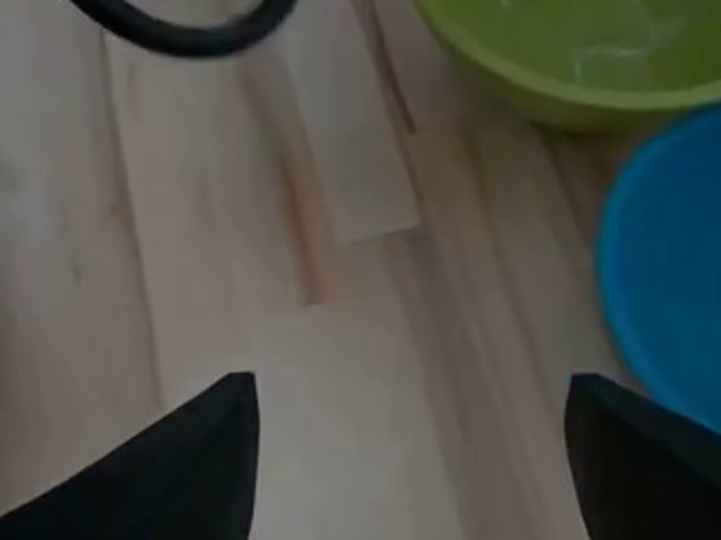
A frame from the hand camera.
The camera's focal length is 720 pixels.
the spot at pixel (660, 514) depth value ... 8 cm
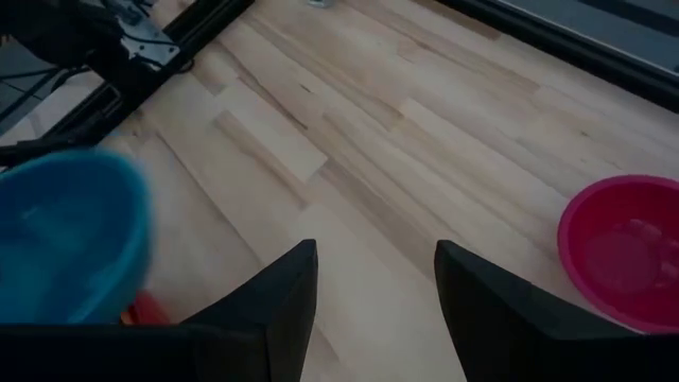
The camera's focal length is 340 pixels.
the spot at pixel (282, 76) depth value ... 47 cm
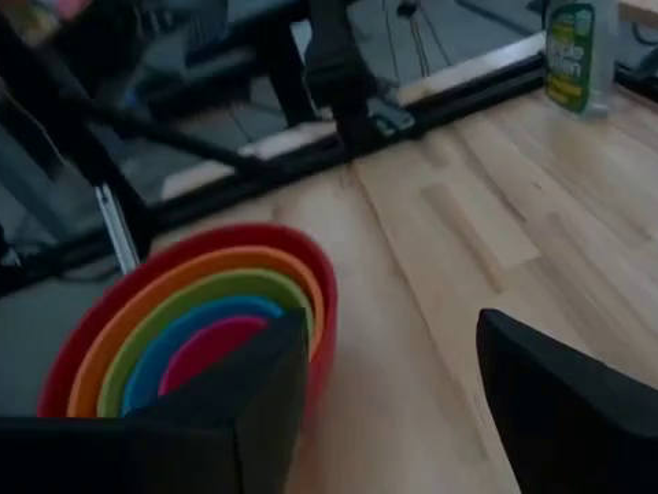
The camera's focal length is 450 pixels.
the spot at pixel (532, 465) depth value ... 8 cm
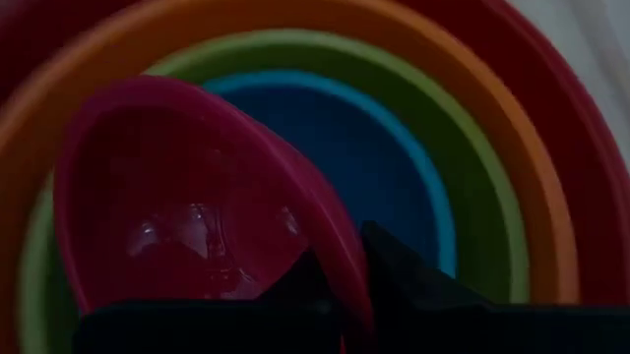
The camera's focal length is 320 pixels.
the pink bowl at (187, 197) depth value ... 13 cm
